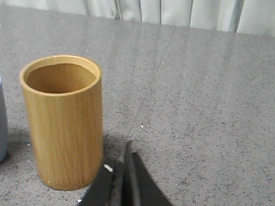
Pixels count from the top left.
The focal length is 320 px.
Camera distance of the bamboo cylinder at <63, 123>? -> around 303 mm
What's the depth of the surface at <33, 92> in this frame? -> around 287 mm
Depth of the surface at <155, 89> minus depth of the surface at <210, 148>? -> around 117 mm
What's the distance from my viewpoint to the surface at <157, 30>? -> around 760 mm
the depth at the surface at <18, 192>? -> around 351 mm
